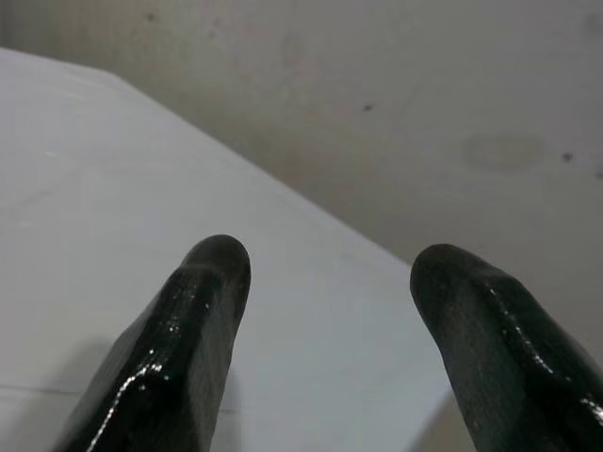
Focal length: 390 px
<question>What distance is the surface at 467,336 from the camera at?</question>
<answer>Maybe 7.5 cm.</answer>
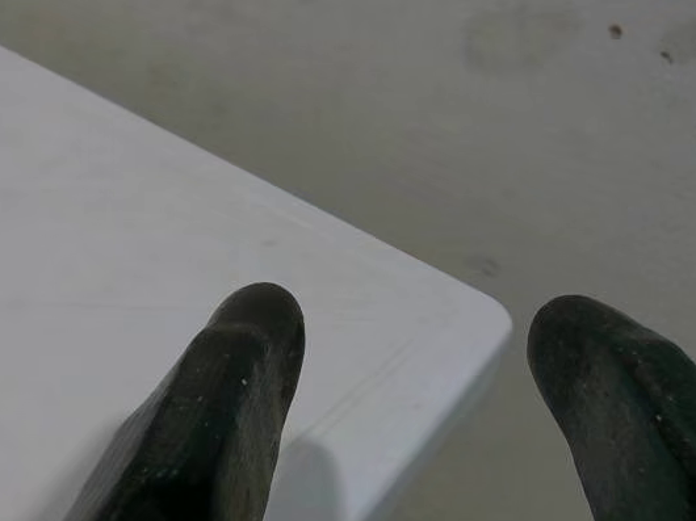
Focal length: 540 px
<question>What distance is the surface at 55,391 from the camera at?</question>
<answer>Maybe 18.3 cm.</answer>
